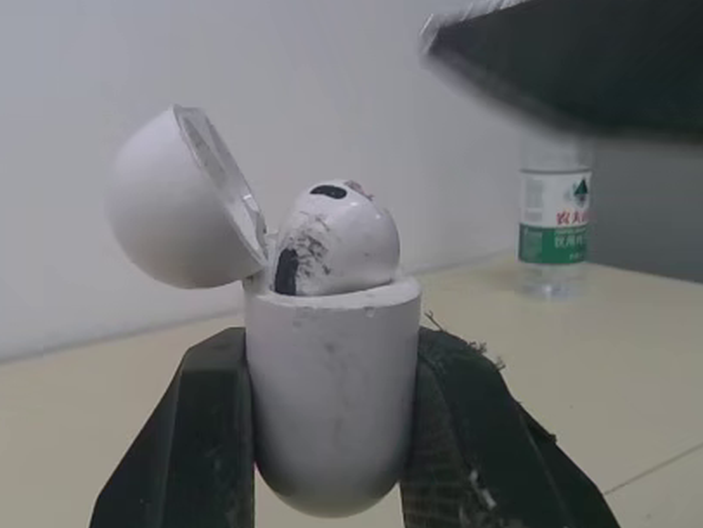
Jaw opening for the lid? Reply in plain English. Roughly 16 mm.
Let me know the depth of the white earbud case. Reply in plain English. 74 mm from the camera.
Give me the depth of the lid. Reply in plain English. Maybe 72 mm.
